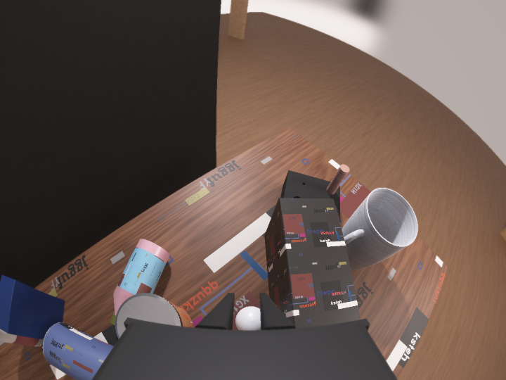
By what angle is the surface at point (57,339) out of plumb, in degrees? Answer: 64 deg.
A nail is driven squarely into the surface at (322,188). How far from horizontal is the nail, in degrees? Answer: 90 deg.
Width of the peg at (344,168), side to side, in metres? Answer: 0.017 metres.
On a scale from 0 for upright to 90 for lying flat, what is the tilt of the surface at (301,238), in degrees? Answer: 90 deg.
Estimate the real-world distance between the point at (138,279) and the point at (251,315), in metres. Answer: 0.157 metres.
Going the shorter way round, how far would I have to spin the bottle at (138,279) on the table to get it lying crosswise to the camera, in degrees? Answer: 74 deg.
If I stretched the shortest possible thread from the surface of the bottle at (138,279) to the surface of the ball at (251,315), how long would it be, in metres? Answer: 0.122 metres.
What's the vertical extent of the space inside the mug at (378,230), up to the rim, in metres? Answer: 0.126 metres.
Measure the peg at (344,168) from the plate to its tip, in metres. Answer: 0.063 metres.
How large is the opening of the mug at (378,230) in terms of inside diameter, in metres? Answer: 0.092 metres.
